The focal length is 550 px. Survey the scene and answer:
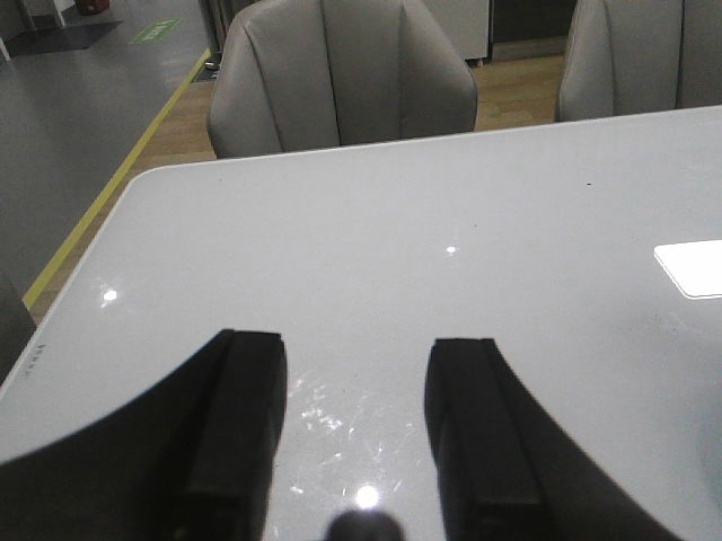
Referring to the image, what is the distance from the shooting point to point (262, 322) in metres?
0.542

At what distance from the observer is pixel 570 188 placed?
68.1 centimetres

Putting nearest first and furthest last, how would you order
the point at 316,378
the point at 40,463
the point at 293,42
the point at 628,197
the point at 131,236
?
the point at 40,463 < the point at 316,378 < the point at 628,197 < the point at 131,236 < the point at 293,42

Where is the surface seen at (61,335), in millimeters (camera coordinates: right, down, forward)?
(-301, 90, 559)

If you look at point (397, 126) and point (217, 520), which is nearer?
point (217, 520)

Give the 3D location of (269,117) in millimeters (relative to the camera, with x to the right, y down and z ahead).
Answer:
(-174, -239, 1035)

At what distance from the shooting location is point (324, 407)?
45.1 centimetres

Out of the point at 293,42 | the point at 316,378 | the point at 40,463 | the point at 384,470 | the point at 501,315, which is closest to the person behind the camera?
the point at 40,463

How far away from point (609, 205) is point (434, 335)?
288 mm

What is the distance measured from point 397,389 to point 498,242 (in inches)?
8.95

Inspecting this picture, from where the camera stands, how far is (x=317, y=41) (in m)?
1.045

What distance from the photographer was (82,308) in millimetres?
591

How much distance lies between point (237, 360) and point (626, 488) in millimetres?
361

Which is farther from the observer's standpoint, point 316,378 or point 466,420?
point 316,378

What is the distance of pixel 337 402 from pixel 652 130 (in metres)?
0.610

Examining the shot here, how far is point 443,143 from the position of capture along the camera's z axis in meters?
0.816

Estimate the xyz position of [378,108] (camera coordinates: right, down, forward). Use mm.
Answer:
(32, -265, 1070)

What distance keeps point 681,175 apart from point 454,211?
281 mm

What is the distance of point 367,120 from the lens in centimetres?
108.4

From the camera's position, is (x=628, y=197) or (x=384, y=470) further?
(x=628, y=197)

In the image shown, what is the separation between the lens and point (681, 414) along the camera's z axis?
1.350ft

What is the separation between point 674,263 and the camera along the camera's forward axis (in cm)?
54.9

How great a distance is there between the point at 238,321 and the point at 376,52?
2.193 ft
